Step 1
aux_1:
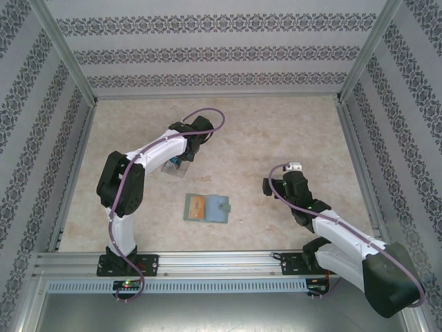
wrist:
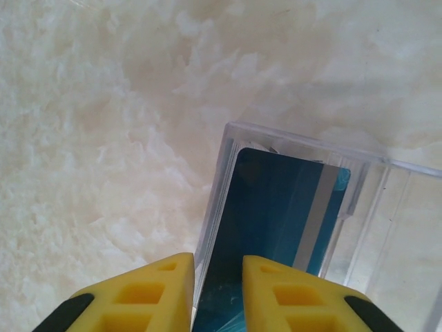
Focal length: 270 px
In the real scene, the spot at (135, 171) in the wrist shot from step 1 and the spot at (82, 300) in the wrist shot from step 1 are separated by 17.5 centimetres, point to point.
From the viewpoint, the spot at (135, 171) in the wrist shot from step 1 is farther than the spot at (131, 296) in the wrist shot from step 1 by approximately 15.9 centimetres.
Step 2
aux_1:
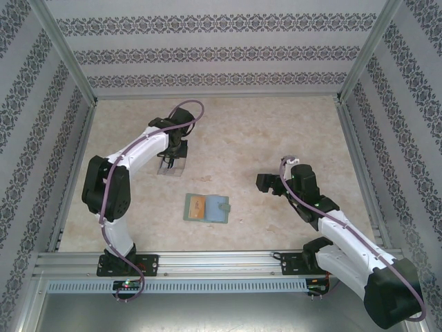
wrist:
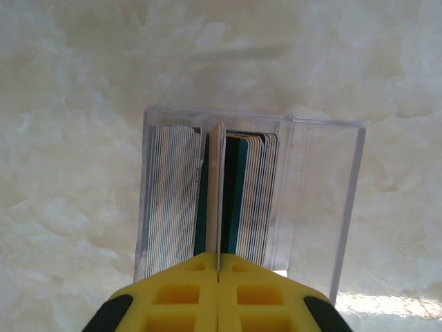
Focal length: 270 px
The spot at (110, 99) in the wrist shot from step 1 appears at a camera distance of 24.2 centimetres.
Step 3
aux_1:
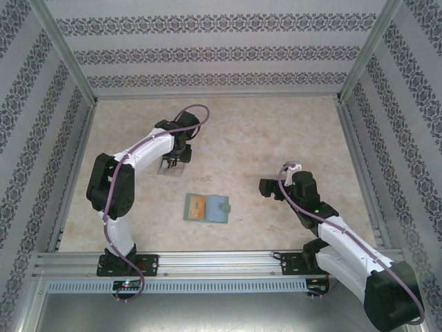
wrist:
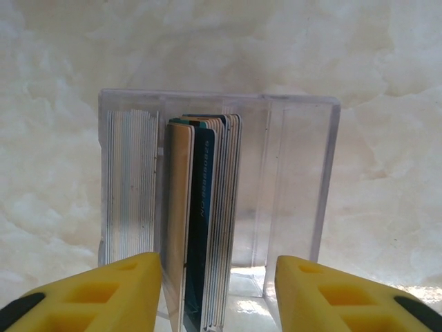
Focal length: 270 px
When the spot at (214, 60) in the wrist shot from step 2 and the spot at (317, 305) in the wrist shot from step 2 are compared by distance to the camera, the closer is the spot at (317, 305) in the wrist shot from step 2.
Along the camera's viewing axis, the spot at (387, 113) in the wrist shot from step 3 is 14.3 centimetres out.
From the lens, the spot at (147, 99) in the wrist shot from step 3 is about 16.5 centimetres away.
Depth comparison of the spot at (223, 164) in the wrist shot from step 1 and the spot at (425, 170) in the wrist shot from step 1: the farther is the spot at (223, 164) in the wrist shot from step 1.
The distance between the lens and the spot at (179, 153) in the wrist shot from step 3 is 10.2 centimetres.
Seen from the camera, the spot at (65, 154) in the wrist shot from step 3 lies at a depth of 18.2 centimetres.
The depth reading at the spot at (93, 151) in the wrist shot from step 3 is 17.8 centimetres.
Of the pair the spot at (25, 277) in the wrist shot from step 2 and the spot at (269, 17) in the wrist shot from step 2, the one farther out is the spot at (25, 277) in the wrist shot from step 2.
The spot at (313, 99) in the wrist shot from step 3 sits 14.9 centimetres from the camera.
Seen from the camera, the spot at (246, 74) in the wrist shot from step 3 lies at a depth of 15.3 centimetres.
